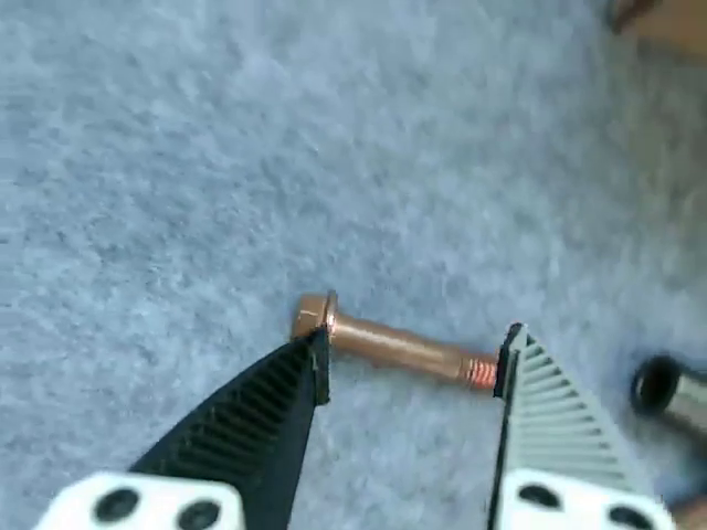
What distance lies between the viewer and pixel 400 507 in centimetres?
13.8

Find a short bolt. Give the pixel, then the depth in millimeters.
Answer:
(387, 345), 124 millimeters

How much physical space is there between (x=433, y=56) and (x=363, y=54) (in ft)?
0.053

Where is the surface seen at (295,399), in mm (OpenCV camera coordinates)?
(-10, 28, 100)

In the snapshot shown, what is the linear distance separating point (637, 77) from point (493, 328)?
6.9cm

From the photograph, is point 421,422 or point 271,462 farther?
point 421,422

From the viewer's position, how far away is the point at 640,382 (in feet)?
0.429

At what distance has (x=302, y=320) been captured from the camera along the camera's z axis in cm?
12.5

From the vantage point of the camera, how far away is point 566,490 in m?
0.074

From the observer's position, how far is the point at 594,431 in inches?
3.46

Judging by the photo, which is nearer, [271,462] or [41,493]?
[271,462]

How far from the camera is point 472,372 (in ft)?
0.410

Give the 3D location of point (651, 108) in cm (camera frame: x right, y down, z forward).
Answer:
(7.2, -3.5, 11.9)

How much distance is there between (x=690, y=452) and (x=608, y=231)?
0.222 feet

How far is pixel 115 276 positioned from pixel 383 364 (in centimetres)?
7.1

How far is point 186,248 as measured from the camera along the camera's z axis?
0.125 metres

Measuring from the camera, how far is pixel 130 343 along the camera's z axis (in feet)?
0.422
